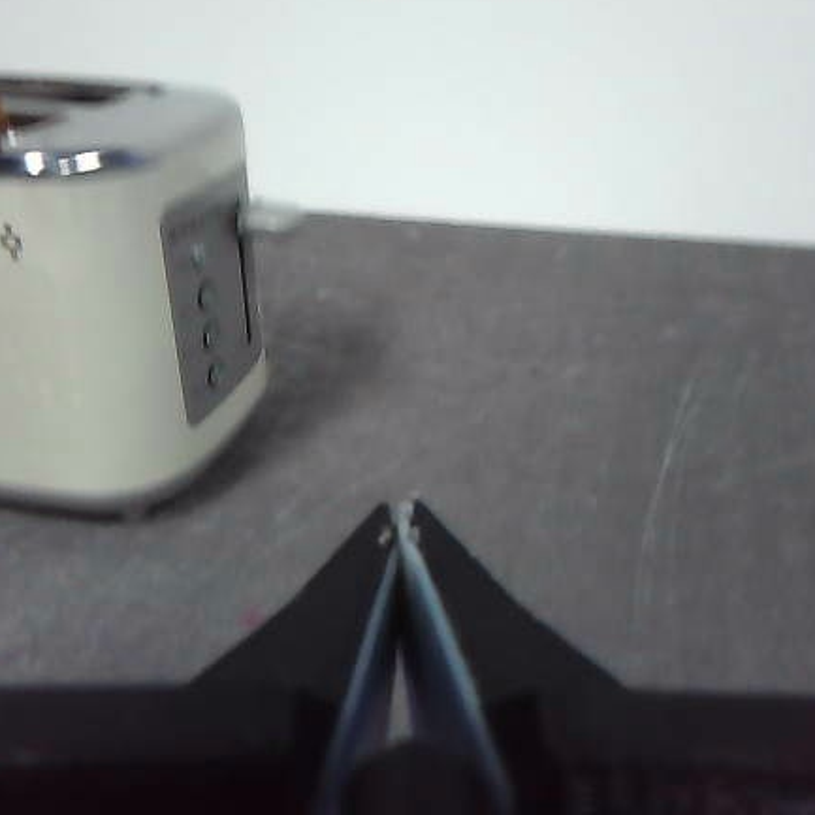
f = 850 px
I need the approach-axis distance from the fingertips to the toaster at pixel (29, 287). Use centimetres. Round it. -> Approximately 22 centimetres.
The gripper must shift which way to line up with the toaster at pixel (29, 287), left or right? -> Looks like left.
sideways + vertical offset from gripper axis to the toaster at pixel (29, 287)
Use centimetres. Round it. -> Move 15 centimetres left and 2 centimetres down.
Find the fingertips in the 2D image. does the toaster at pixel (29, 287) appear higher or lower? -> The toaster at pixel (29, 287) is higher in the 2D image.
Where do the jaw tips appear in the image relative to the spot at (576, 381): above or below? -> In the image, the jaw tips are below the spot at (576, 381).
